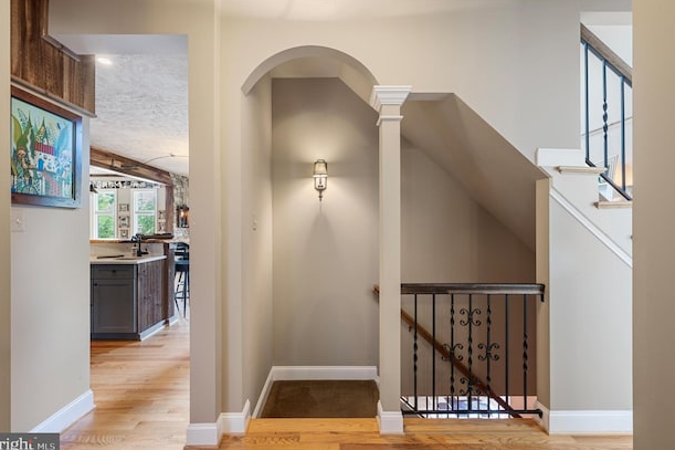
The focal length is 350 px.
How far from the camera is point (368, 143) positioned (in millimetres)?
3652

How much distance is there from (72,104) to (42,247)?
3.26 ft

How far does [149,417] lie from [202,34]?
8.67 ft

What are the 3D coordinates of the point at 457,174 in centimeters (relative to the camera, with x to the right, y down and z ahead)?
(118, -50, 343)

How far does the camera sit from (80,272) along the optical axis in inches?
101

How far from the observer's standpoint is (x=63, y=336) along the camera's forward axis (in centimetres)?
239

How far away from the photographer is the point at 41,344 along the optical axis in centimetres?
221

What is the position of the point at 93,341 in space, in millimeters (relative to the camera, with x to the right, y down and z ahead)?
(-3073, 1460, 4426)

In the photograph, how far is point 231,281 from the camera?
7.47 feet

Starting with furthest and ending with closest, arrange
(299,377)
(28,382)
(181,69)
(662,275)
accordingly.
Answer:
(299,377), (181,69), (28,382), (662,275)

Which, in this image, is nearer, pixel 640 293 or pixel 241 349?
pixel 640 293

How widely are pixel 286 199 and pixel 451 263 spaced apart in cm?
185

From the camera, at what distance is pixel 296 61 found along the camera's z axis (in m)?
3.13

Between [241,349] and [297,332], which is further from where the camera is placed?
[297,332]

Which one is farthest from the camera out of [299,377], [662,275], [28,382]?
[299,377]

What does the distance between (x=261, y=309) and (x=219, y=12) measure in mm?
2209

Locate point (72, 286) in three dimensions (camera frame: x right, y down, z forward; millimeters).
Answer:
(-1873, 437, 2481)

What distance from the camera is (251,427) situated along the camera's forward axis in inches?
92.7

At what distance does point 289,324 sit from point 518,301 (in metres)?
2.38

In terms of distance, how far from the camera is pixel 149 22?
83.8 inches

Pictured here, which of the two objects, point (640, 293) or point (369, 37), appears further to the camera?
point (369, 37)

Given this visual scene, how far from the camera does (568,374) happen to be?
231 centimetres

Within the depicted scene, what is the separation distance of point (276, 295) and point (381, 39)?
2.54 metres
